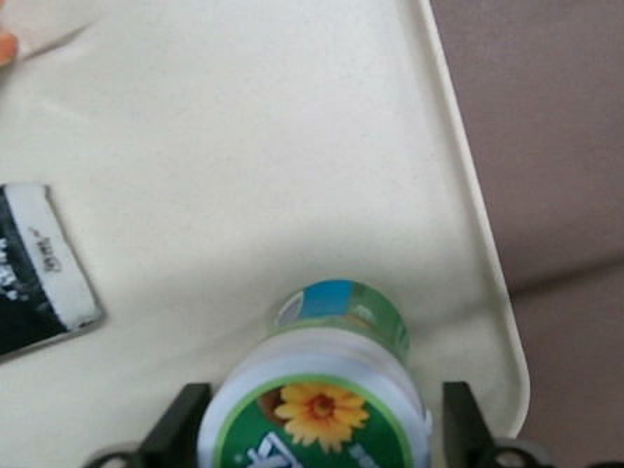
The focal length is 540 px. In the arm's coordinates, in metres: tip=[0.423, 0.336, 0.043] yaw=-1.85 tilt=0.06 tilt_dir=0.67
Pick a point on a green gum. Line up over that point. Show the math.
Green gum: pixel (314, 443)
Going straight down, the gripper lands at: (331, 399)
Gap right in the image ≈ 0.001 m
Gap up in the image ≈ 0.005 m (measured in the arm's xy plane; from this camera angle, the point appears below the landing spot)
Image right, in the arm's axes = (cos(yaw), sin(yaw)) = (cos(-1.85), sin(-1.85)) = (-0.276, -0.961)
Image up, in the arm's axes = (-sin(yaw), cos(yaw)) = (0.961, -0.276)
Move = gap right * image right + gap up * image up = 0.001 * (-0.276, -0.961) + 0.005 * (0.961, -0.276) = (0.005, -0.002) m
Goal = tip + move = (0.423, 0.336) + (0.005, -0.002) = (0.428, 0.334) m
Distance to move = sqrt(0.005^2 + (-0.002)^2) = 0.005 m
Lined up already (within 0.02 m)? 0.005 < 0.02, so yes
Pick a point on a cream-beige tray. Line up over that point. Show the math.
Cream-beige tray: pixel (261, 86)
Going straight down, the gripper lands at: (331, 399)
Gap right in the image ≈ -0.029 m
Gap up in the image ≈ 0.096 m
Image right, in the arm's axes = (cos(yaw), sin(yaw)) = (cos(-1.85), sin(-1.85)) = (-0.276, -0.961)
Image up, in the arm's axes = (-sin(yaw), cos(yaw)) = (0.961, -0.276)
Move = gap right * image right + gap up * image up = -0.029 * (-0.276, -0.961) + 0.096 * (0.961, -0.276) = (0.100, 0.001) m
Goal = tip + move = (0.423, 0.336) + (0.100, 0.001) = (0.523, 0.337) m
Distance to move = sqrt(0.100^2 + 0.001^2) = 0.100 m
Lined up already (within 0.02 m)? 0.100 >= 0.02, so no
